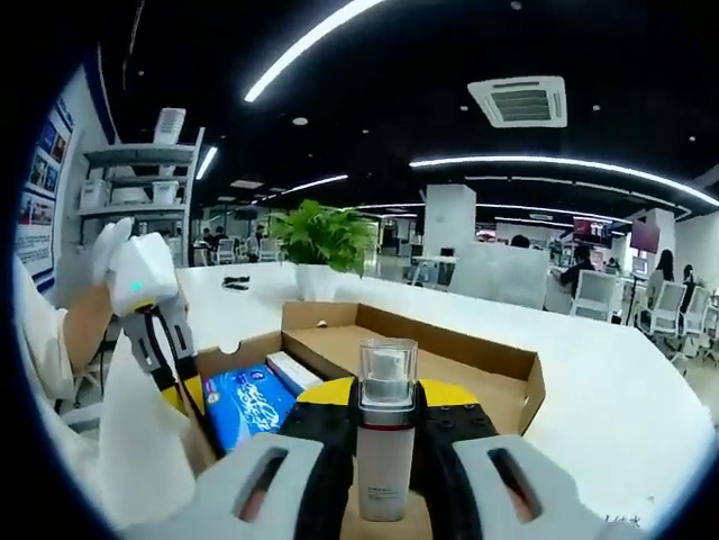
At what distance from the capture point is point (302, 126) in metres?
2.864

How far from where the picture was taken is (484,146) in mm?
2873

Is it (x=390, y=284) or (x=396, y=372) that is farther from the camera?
(x=390, y=284)

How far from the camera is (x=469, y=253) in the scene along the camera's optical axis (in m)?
1.088

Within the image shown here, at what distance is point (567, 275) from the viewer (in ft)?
6.434

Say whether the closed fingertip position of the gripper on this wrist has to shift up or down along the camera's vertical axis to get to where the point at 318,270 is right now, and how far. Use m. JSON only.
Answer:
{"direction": "up", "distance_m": 0.065}

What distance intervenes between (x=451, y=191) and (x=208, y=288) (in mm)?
4993

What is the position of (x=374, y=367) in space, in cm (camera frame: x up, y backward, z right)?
(-4.2, -10.2, -0.2)

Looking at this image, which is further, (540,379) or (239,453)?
(540,379)

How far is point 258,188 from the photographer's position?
4.686 meters

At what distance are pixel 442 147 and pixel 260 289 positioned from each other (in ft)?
11.200

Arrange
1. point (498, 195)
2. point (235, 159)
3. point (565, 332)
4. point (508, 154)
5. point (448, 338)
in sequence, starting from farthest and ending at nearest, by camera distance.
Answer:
point (498, 195), point (235, 159), point (508, 154), point (565, 332), point (448, 338)

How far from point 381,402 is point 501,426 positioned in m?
0.114

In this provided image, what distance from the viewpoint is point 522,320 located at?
67.2 centimetres

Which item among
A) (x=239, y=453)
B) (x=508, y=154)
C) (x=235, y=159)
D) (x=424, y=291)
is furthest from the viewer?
(x=235, y=159)

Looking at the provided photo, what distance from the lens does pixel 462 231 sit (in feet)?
15.966

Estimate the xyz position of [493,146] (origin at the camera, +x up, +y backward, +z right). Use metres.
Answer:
(1.836, -2.793, 1.669)

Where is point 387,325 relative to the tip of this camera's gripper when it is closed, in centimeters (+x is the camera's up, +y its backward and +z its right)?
(-2.8, -24.6, 0.2)

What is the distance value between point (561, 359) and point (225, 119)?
13.334 feet

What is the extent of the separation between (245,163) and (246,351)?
196.06 inches

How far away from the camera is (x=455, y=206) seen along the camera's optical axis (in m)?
4.843

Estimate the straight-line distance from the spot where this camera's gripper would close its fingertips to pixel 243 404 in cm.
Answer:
16.4

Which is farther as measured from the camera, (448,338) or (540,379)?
(448,338)

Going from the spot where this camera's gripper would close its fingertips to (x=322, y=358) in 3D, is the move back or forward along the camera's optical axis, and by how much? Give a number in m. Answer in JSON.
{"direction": "forward", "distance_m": 0.109}

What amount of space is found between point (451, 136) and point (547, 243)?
309.7cm

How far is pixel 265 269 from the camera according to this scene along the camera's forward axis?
1343mm

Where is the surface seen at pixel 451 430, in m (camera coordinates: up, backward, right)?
(-0.052, -0.064, 0.024)
